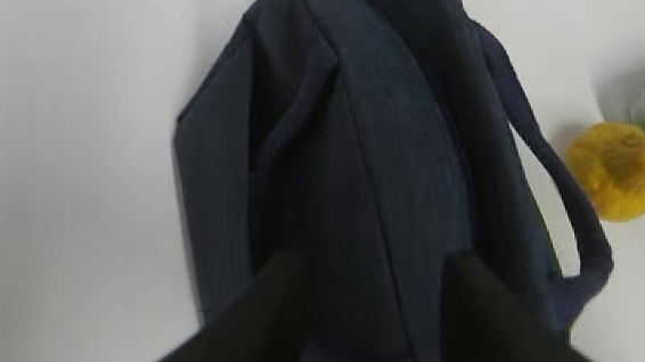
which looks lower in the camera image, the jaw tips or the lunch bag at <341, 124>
the jaw tips

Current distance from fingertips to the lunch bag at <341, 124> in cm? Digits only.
11

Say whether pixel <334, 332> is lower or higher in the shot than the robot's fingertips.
lower

